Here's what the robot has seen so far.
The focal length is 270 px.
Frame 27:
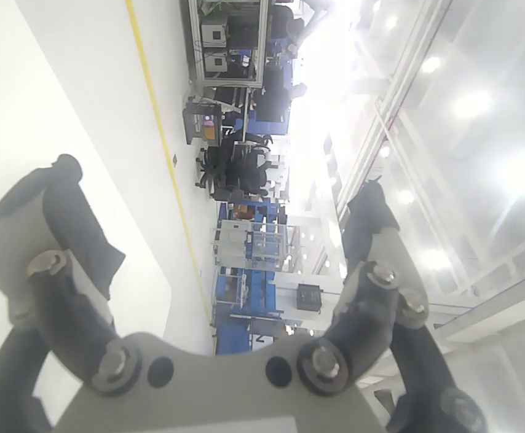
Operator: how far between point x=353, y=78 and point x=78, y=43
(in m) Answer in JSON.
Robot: {"answer_m": 5.87}
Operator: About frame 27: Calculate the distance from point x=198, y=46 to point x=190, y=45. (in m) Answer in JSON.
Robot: {"answer_m": 0.18}
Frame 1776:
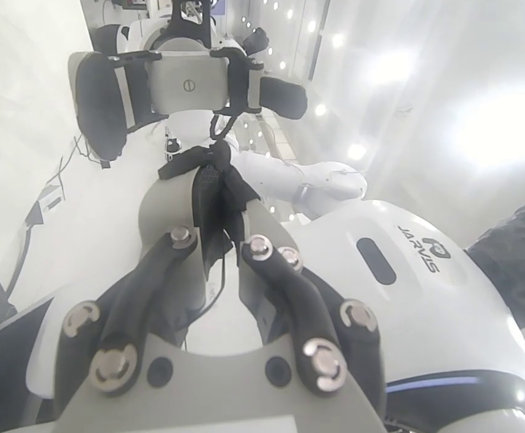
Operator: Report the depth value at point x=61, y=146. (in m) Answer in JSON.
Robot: {"answer_m": 0.43}
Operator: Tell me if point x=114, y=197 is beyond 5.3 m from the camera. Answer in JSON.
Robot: {"answer": false}
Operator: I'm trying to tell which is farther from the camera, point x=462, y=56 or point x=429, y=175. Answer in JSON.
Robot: {"answer": "point x=429, y=175"}
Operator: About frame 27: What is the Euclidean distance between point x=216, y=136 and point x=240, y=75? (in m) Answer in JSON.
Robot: {"answer_m": 0.81}
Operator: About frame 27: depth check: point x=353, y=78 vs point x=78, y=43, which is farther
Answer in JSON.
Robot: {"answer": "point x=353, y=78"}
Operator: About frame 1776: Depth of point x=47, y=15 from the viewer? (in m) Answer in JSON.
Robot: {"answer_m": 0.37}
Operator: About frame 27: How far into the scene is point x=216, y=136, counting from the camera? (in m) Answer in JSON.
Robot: {"answer_m": 3.36}
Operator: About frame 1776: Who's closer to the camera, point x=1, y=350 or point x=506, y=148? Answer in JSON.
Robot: {"answer": "point x=1, y=350"}
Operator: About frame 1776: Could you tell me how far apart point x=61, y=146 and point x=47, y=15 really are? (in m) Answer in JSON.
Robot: {"answer_m": 0.22}
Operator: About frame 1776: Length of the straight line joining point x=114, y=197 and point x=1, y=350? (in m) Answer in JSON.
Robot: {"answer_m": 2.33}
